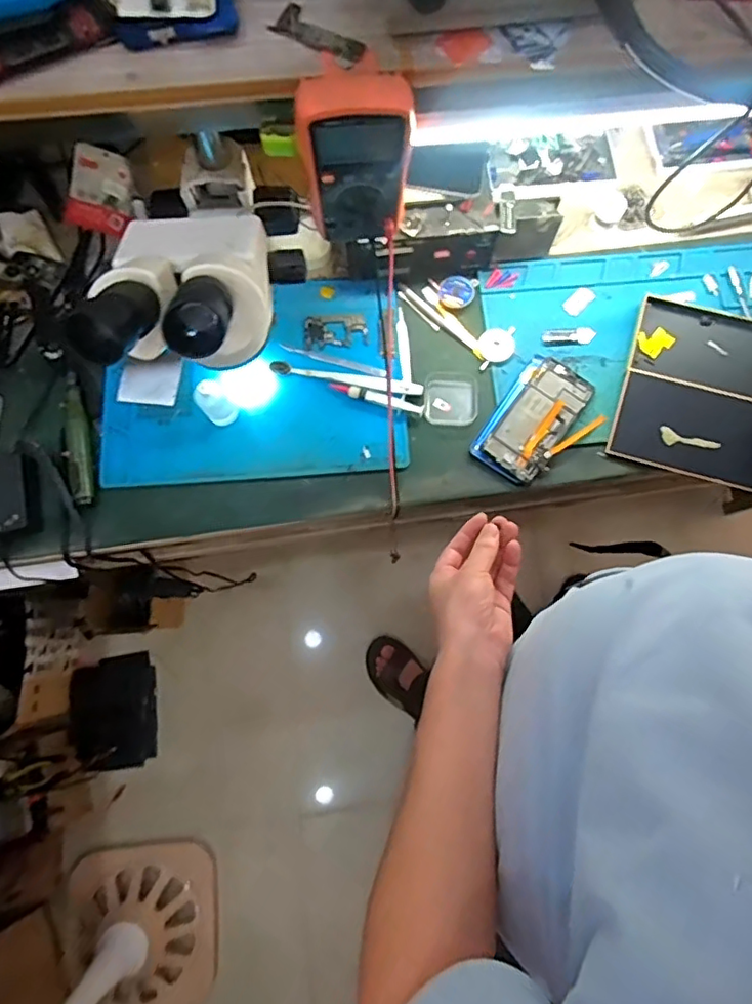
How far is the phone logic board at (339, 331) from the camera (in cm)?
73.9
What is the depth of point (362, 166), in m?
0.51
